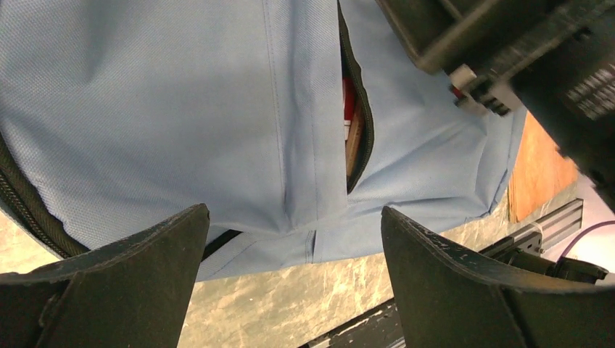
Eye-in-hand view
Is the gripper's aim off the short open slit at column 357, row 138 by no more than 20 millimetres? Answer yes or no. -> No.
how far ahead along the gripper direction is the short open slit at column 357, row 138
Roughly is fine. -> 88 millimetres.
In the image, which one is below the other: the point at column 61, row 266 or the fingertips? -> The point at column 61, row 266.
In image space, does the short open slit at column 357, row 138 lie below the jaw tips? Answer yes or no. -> No.
